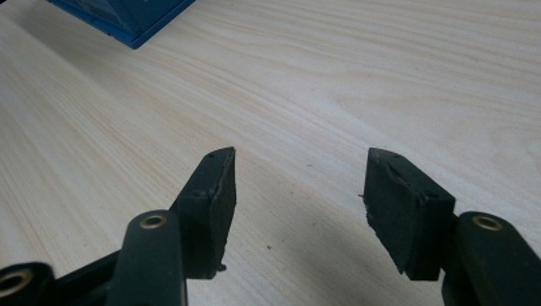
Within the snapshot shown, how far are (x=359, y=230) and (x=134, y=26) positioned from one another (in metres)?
0.235

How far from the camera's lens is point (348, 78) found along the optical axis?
173mm

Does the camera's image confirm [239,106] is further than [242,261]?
Yes

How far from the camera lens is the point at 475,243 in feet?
0.190

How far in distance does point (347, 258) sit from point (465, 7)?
17.2cm

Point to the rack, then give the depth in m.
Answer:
(125,10), 0.230 m

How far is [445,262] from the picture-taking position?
0.069 meters

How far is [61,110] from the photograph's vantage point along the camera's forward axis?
228 millimetres

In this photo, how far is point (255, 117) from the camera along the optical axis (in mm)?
174

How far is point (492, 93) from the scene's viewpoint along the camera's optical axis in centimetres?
14.4

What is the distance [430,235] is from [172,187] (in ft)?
0.434

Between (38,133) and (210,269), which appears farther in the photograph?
(38,133)

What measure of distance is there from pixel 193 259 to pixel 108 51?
252mm

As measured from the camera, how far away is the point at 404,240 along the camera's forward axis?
74mm

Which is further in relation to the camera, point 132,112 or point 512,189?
point 132,112

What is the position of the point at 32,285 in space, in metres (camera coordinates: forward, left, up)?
(0.052, 0.042, -0.024)

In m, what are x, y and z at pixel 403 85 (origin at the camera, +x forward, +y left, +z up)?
(0.160, -0.074, 0.038)

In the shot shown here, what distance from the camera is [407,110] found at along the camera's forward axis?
5.94 inches
